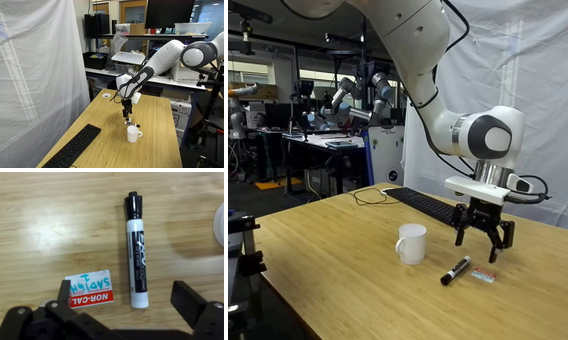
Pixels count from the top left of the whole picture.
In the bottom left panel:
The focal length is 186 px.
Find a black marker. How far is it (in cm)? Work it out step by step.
Pixel: (137, 253)
Edge pixels: (132, 191), (139, 308)
Apparent size = √((139 − 132)² + (308 − 191)²) = 117 px
Physical size ≈ 12.0 cm
Distance from the camera = focal length × physical size / apparent size = 186 × 12.0 / 117 = 19.1 cm
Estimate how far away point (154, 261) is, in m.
0.207
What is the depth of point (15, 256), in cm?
19.8
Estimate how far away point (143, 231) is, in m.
0.202
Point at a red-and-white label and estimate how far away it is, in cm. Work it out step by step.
Pixel: (91, 289)
Edge pixels: (86, 273), (92, 305)
Apparent size = √((92 − 86)² + (305 − 273)²) = 33 px
Physical size ≈ 3.7 cm
Distance from the camera = focal length × physical size / apparent size = 186 × 3.7 / 33 = 20.9 cm
